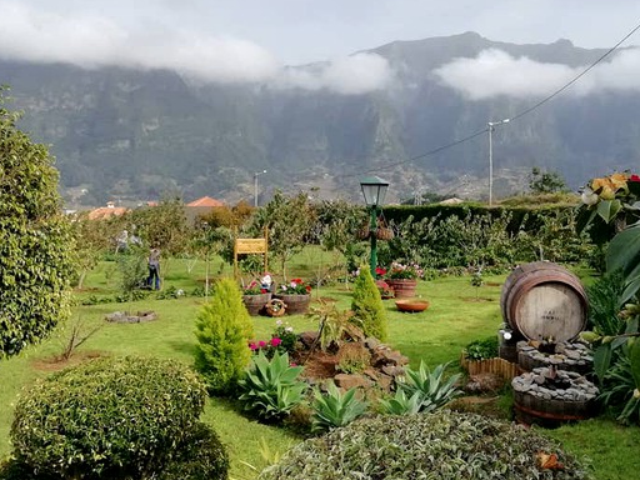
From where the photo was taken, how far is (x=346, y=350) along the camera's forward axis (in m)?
8.97

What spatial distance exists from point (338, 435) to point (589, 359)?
4.82 meters

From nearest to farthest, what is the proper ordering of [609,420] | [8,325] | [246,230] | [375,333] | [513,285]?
[8,325] → [609,420] → [513,285] → [375,333] → [246,230]

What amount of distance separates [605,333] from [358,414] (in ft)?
12.7

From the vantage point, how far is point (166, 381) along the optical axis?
410 cm

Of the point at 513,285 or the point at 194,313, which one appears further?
the point at 194,313

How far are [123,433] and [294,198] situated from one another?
59.7ft

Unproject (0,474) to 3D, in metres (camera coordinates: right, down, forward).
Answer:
(-2.18, 1.60, 3.91)

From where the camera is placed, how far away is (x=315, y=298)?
1623 centimetres

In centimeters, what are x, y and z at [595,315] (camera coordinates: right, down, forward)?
(412, 113, 807)

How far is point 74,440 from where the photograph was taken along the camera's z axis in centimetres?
360

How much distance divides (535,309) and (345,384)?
2.91 meters

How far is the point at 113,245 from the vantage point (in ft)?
86.3

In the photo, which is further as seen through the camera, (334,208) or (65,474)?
(334,208)

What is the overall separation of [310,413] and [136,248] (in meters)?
14.6

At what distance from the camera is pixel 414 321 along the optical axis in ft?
41.9

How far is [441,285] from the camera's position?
1876 cm

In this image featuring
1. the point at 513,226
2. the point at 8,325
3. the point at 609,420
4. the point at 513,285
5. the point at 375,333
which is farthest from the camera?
the point at 513,226

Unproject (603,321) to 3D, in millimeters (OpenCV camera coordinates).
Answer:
(4134, 1195, 7878)

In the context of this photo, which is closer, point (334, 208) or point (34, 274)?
point (34, 274)

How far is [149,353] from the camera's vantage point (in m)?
10.2

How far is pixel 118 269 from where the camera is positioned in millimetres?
21272

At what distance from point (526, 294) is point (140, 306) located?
1101 cm
